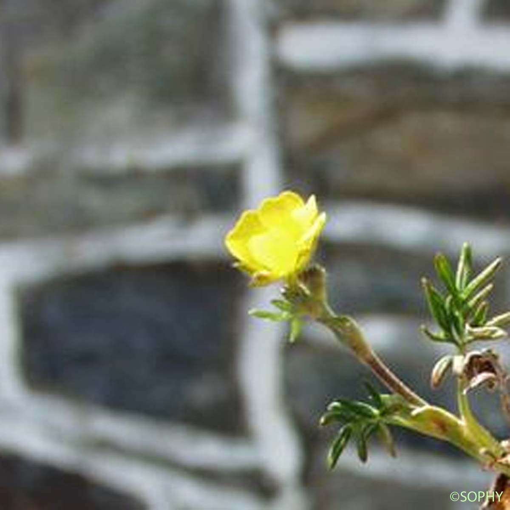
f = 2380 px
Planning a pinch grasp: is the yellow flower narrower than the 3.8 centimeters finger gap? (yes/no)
yes

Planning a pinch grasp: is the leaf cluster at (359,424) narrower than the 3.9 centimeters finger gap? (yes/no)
yes

